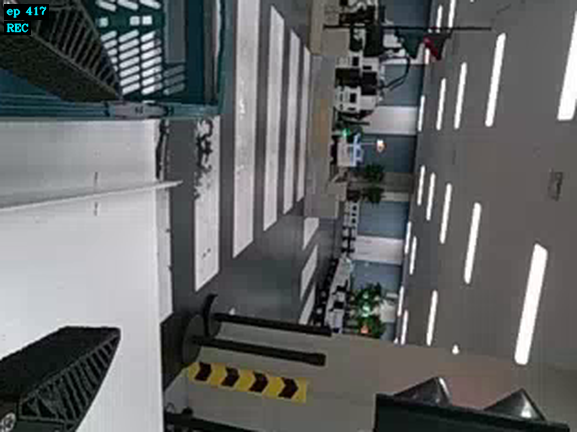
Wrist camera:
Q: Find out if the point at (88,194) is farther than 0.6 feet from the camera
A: yep
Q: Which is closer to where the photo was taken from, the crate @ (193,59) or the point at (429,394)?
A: The nearer one is the crate @ (193,59).
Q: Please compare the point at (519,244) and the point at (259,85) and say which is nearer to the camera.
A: The point at (259,85) is closest.
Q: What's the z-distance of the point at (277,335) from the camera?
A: About 10.3 feet from the camera.
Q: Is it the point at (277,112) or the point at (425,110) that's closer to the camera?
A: Going with the point at (277,112).
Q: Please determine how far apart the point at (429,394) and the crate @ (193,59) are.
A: Looks like 6.0 feet.
